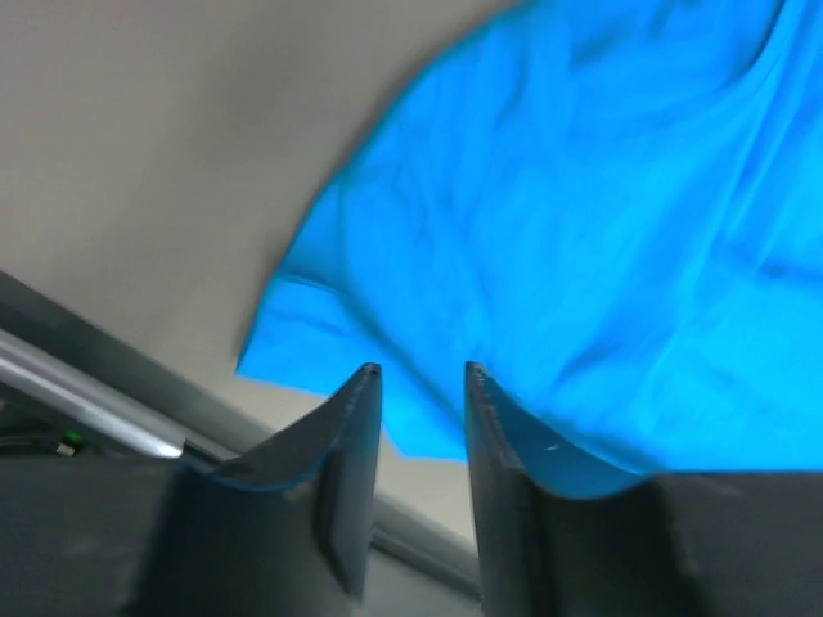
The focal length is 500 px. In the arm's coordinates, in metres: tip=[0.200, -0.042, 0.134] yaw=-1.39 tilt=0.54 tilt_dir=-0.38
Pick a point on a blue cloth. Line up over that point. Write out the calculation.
Blue cloth: at (581, 211)
Going straight down, the gripper lands at: (352, 254)
Offset right in the picture ≈ 0.123 m
Offset up in the picture ≈ 0.015 m
Picture right, in the arm's axes = (cos(yaw), sin(yaw)) = (cos(-1.39), sin(-1.39)) = (0.180, -0.984)
Picture up, in the arm's axes = (-sin(yaw), cos(yaw)) = (0.984, 0.180)
Move = offset right × picture right + offset up × picture up = 0.123 × (0.180, -0.984) + 0.015 × (0.984, 0.180) = (0.037, -0.118) m
Goal = tip + move = (0.200, -0.042) + (0.037, -0.118) = (0.237, -0.160) m
Distance to move = √(0.037² + (-0.118)²) = 0.124 m
Lined up before the move (within 0.02 m)? 0.124 ≥ 0.02, so no
